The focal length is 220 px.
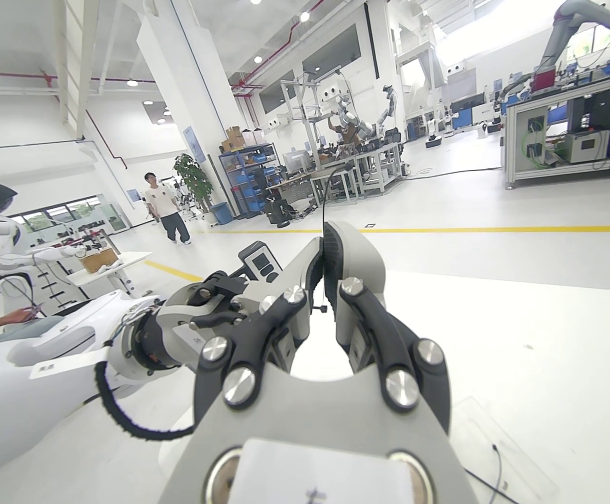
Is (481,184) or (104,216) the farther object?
(104,216)

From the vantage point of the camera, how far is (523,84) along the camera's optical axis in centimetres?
289.4

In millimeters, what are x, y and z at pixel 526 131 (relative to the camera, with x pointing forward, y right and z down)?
(2031, 2424, -1320)

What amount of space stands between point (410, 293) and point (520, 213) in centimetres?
226.5

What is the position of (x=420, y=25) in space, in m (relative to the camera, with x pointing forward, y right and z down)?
(4.709, 2.912, -5.731)

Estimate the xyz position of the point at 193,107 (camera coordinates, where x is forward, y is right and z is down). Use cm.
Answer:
(441.7, -229.4, -302.0)

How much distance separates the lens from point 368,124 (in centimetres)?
340.6

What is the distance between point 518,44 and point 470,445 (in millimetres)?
7116

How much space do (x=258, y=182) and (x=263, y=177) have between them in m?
0.166

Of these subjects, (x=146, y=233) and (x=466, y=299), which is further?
(x=146, y=233)

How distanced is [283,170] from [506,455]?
4.665 m

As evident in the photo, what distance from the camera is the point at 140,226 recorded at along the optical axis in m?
6.691

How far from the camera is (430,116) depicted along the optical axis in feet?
16.991

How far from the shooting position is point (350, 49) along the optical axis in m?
5.047

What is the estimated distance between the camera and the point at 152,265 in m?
3.950

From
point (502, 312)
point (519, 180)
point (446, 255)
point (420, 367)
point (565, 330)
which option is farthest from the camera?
point (519, 180)

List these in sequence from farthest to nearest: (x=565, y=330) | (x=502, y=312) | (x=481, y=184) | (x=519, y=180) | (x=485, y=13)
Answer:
(x=485, y=13), (x=481, y=184), (x=519, y=180), (x=502, y=312), (x=565, y=330)

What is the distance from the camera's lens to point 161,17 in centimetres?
387.7

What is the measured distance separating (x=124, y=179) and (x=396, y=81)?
7698 mm

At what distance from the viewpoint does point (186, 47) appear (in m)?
4.208

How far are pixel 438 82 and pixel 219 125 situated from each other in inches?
215.54

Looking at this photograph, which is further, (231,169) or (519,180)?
(231,169)

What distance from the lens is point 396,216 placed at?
269.2 centimetres
